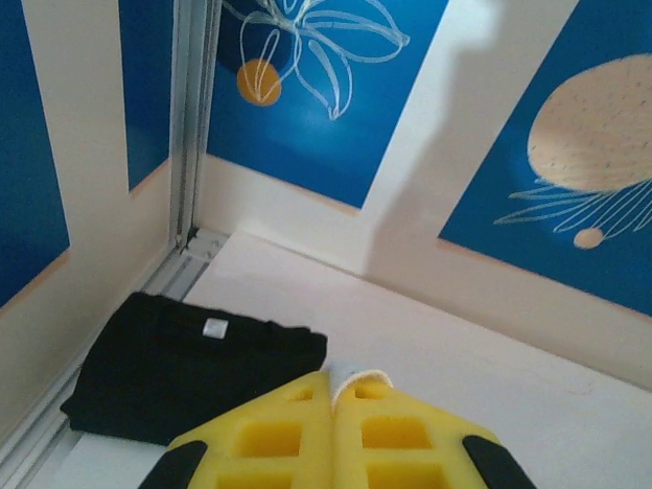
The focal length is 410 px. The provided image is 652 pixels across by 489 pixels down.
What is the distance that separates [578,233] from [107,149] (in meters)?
0.604

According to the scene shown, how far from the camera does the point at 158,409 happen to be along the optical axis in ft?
1.345

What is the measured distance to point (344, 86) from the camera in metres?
0.514

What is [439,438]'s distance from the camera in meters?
0.064

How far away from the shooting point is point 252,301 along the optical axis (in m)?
0.599

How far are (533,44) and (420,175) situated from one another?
0.199 m

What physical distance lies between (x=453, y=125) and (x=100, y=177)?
1.362 ft

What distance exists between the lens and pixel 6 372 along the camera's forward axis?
1.249 ft

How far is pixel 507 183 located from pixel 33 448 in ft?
2.020

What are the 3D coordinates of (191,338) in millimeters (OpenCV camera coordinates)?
(-157, 109, 481)

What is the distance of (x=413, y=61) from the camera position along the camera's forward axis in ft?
1.571

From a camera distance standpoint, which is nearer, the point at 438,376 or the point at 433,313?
the point at 438,376

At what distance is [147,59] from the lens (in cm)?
44.3

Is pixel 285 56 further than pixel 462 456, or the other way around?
pixel 285 56

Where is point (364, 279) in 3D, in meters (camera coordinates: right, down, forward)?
(0.065, 0.060, 0.702)

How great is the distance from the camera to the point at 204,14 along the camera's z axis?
1.563ft

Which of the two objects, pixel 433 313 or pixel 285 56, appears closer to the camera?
pixel 285 56

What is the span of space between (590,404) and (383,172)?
0.484m

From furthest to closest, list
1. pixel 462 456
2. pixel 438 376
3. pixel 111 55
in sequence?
pixel 438 376, pixel 111 55, pixel 462 456

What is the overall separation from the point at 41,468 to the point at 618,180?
2.346ft

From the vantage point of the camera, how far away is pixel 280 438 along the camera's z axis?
7.4cm

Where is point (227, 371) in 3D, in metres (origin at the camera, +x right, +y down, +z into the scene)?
(-0.108, 0.139, 0.450)

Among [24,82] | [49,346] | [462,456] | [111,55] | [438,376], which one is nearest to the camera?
[462,456]
